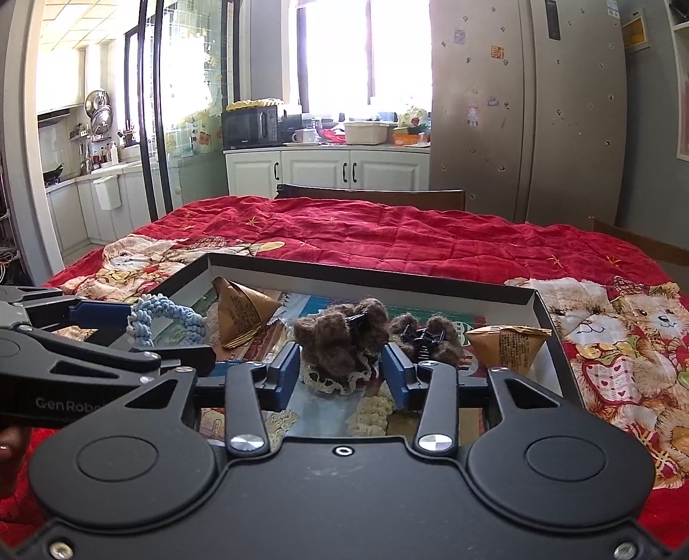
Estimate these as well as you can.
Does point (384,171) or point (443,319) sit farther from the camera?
Point (384,171) is more distant.

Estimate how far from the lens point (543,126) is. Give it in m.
That's 1.02 meters.

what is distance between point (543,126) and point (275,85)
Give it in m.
I'd say 1.83 meters.

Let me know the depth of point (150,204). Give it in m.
Maybe 1.66 meters.

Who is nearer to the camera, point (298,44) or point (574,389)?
Point (574,389) is nearer.

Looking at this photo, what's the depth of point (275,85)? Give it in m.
It's roughly 2.04 meters from the lens.

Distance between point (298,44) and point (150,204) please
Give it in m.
It's about 1.56 meters.

